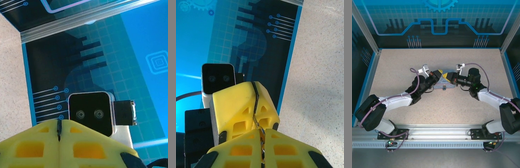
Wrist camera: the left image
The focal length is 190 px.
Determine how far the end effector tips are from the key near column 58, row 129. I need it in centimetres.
~1.5 cm
